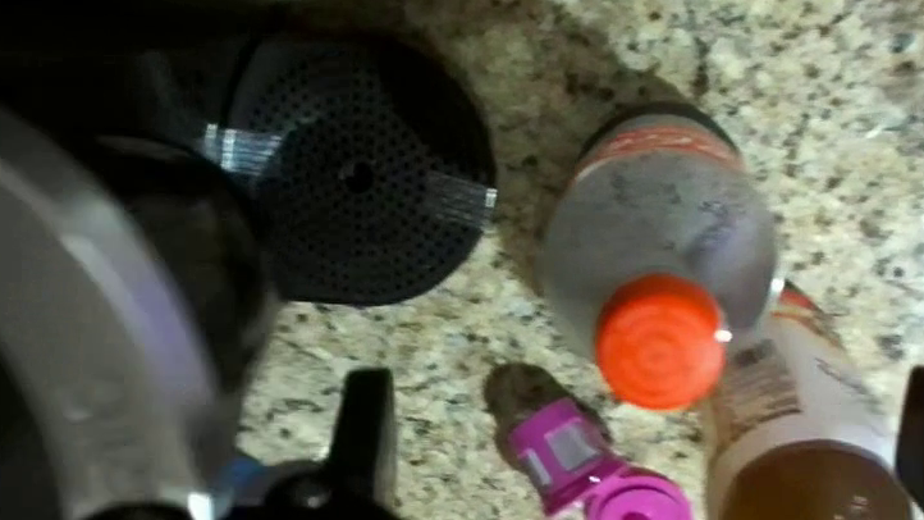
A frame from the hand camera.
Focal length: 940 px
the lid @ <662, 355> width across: 2.8 cm
